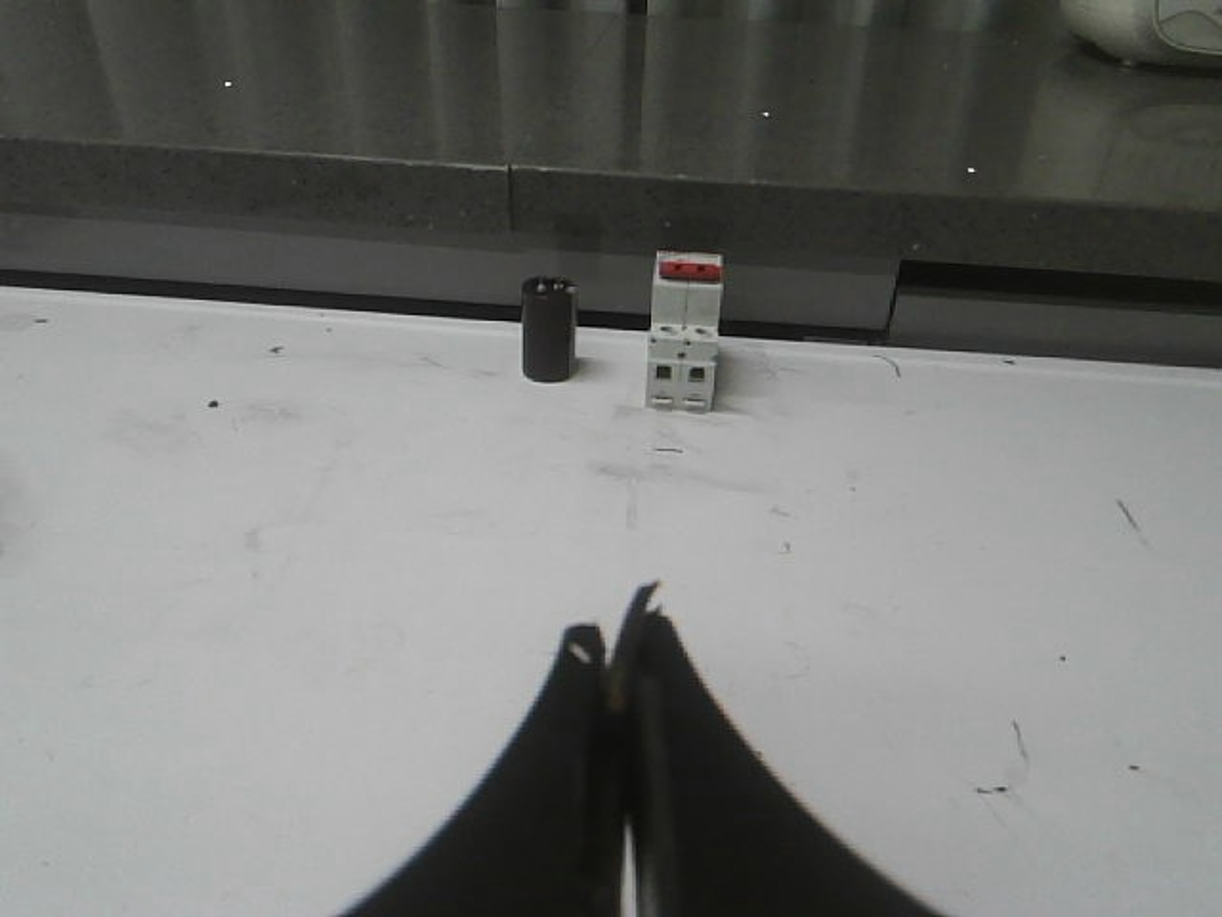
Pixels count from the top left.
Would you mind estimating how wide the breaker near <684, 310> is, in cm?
3.3 cm
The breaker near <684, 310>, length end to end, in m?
0.081 m
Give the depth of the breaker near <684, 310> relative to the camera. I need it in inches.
19.0 in
